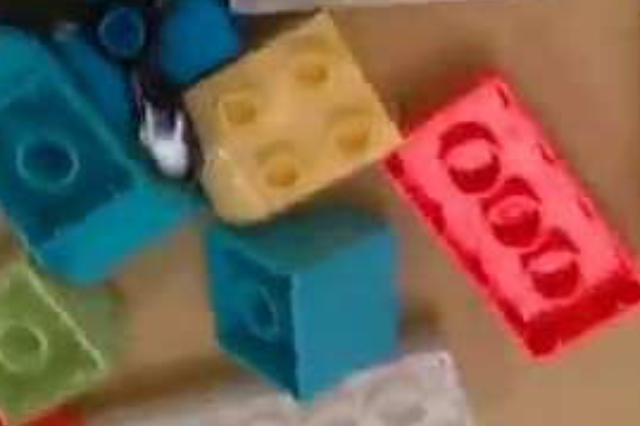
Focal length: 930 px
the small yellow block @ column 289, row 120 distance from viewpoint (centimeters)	19.2
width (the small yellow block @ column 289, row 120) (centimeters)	3.8
